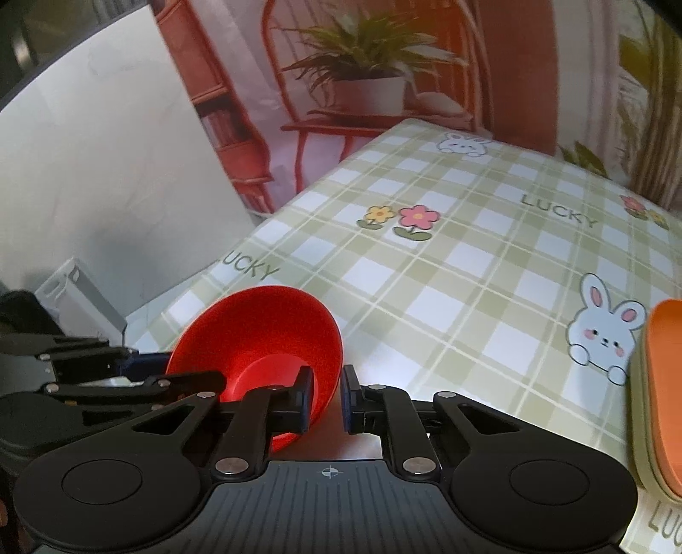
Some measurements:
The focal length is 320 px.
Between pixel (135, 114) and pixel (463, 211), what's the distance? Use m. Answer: approximately 0.926 metres
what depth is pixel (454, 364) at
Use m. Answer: approximately 0.206 metres
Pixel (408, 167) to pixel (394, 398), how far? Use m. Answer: approximately 0.369 metres
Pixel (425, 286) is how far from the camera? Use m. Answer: approximately 0.256 metres
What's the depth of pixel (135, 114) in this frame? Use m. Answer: approximately 0.696 metres
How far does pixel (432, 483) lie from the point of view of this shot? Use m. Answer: approximately 0.052 metres
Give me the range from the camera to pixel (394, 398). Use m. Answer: approximately 0.089 metres
